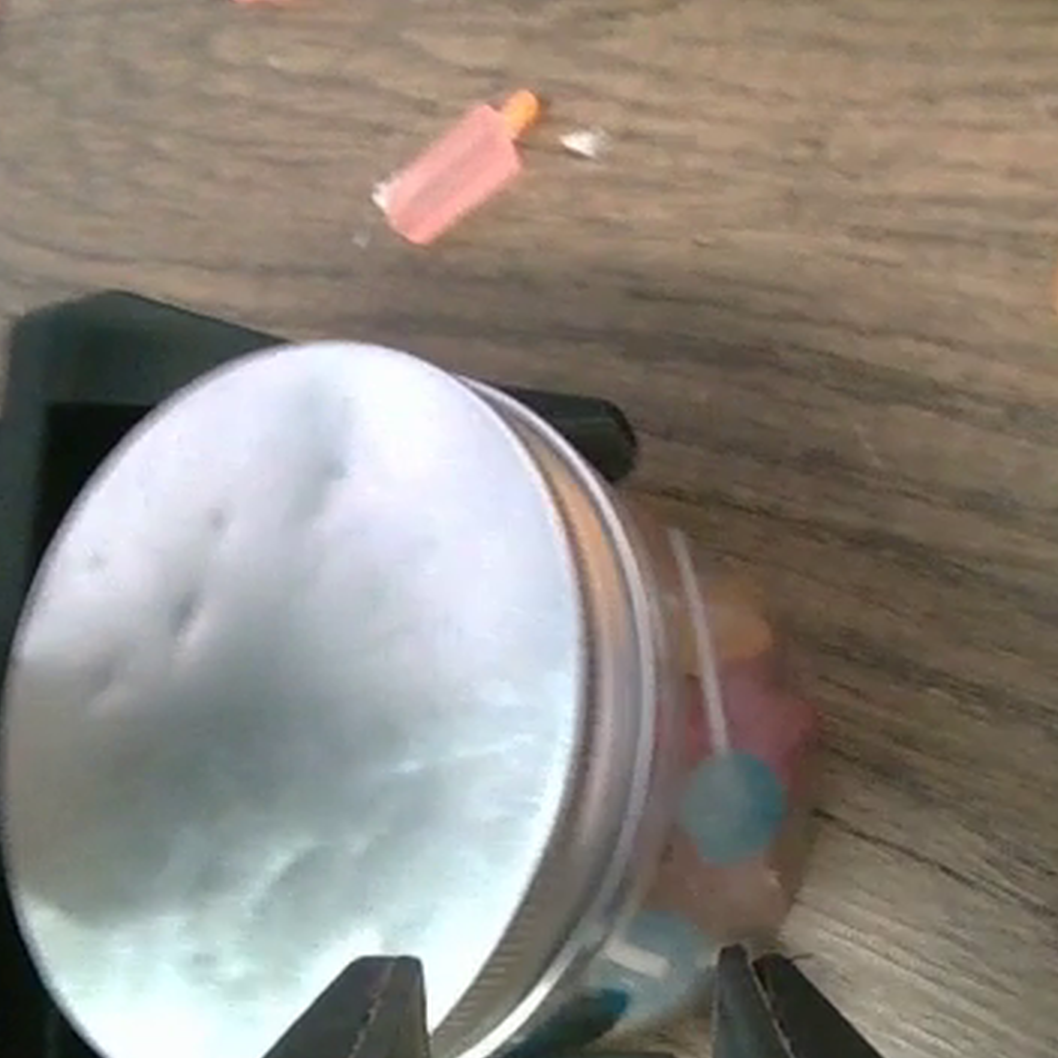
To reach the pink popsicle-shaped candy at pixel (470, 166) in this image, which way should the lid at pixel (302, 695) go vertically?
Up.
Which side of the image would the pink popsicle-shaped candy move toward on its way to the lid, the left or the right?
Left.
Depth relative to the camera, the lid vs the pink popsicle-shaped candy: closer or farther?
Closer.
